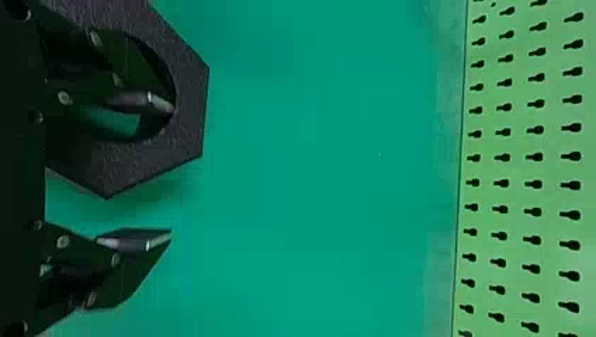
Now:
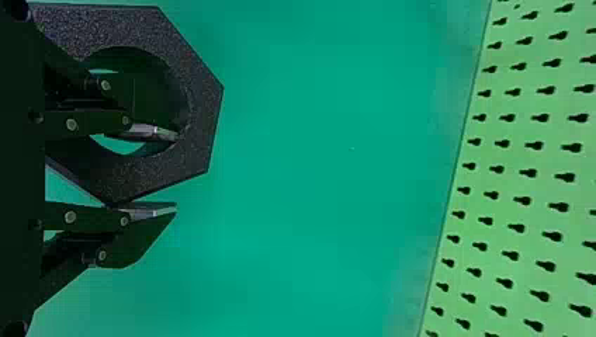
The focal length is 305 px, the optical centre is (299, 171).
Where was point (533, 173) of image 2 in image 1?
[539, 156]
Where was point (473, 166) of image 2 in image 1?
[477, 158]
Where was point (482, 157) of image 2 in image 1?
[486, 148]
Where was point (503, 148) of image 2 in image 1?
[505, 136]
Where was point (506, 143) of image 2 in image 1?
[507, 132]
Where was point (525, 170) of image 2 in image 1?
[530, 155]
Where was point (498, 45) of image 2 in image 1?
[482, 41]
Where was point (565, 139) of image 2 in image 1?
[564, 121]
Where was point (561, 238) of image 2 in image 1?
[578, 215]
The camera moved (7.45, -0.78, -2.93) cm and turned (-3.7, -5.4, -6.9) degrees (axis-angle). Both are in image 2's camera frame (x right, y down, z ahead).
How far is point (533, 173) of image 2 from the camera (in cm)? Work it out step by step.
Match in image 1: (539, 156)
Lens distortion: small
Corrected for the turn = (539, 156) rotated by (3.7, 5.4, 6.9) degrees = (591, 167)
Parallax in x = 591 − 533 = 58 px
Pixels from centre = 591 − 299 = 292 px
Depth = (focal length × move right − pixels from centre × move ahead) / parallax = (305 × 7.45 − 292 × (-2.93)) / 58 = (2272.25 − (-855.56)) / 58 = 3127.81 / 58 = 53.9 cm
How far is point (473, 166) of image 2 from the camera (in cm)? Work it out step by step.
Match in image 1: (477, 158)
Lens distortion: small
Corrected for the turn = (477, 158) rotated by (3.7, 5.4, 6.9) degrees = (520, 162)
Parallax in x = 520 − 473 = 47 px
Pixels from centre = 520 − 299 = 221 px
Depth = (focal length × move right − pixels from centre × move ahead) / parallax = (305 × 7.45 − 221 × (-2.93)) / 47 = (2272.25 − (-647.53)) / 47 = 2919.78 / 47 = 62.1 cm
